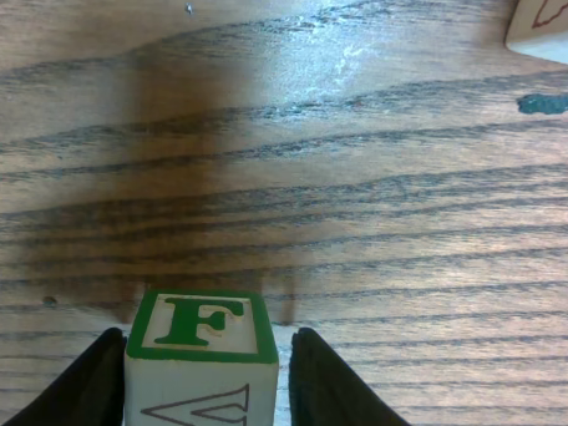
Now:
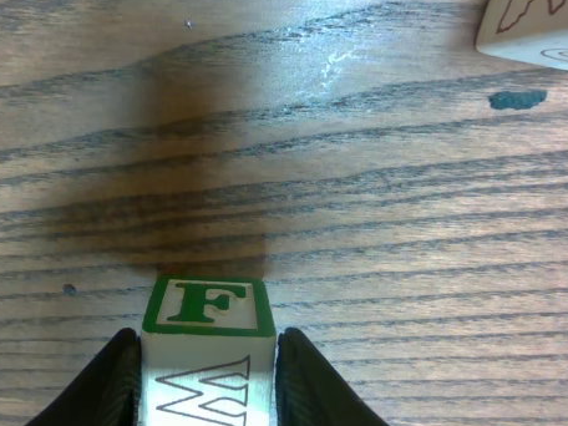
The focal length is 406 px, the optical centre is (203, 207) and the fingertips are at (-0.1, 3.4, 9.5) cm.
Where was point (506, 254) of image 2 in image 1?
[529, 272]
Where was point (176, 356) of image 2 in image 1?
[164, 385]
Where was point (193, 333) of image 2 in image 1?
[184, 358]
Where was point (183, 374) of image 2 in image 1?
[172, 405]
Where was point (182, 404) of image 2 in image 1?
out of view
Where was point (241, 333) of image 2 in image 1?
[238, 358]
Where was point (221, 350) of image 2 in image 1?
[215, 378]
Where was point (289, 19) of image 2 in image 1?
[302, 7]
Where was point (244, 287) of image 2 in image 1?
[242, 302]
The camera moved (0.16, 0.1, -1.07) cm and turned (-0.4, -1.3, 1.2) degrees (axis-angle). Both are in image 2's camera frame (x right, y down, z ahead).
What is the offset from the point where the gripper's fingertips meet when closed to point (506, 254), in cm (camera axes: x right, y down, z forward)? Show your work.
In image 1: (529, 272)
Lens distortion: small
Corrected for the turn = (529, 272) rotated by (0.4, 1.3, -1.2) degrees = (545, 263)
Parallax in x = 545 - 506 = 39 px
Pixels from centre = 545 - 203 = 342 px
Depth = (focal length * move right - pixels from centre * move ahead) / parallax = (406 * 0.16 - 342 * (-1.07)) / 39 = (64.96 - (-365.94)) / 39 = 430.9 / 39 = 11.0 cm
Right of the camera = (x - centre x) * depth / focal length = (506 - 203) * 11.0 / 406 = 8.2 cm
Down from the camera = (y - centre y) * depth / focal length = (254 - 207) * 11.0 / 406 = 1.3 cm
From the fingertips = (right, down, depth) - fingertips = (8.2, 1.3, 11.0) - (-0.1, 3.4, 9.5) = (8.3, -2.1, 1.5) cm
Between the fingers? no
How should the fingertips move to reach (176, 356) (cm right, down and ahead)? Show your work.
In image 1: (164, 385)
Lens distortion: small
Corrected for the turn = (164, 385) rotated by (0.4, 1.3, -1.2) degrees = (177, 382)
Parallax in y = 382 - 356 = 26 px
Pixels from centre = 382 - 207 = 175 px
Depth = (focal length * move down - pixels from centre * move ahead) / parallax = (406 * 0.1 - 175 * (-1.07)) / 26 = (40.6 - (-187.25)) / 26 = 227.85 / 26 = 8.8 cm
Right of the camera = (x - centre x) * depth / focal length = (176 - 203) * 8.8 / 406 = -0.6 cm
Down from the camera = (y - centre y) * depth / focal length = (356 - 207) * 8.8 / 406 = 3.2 cm
From the fingertips = (right, down, depth) - fingertips = (-0.6, 3.2, 8.8) - (-0.1, 3.4, 9.5) = (-0.5, -0.2, -0.7) cm
Between the fingers? yes
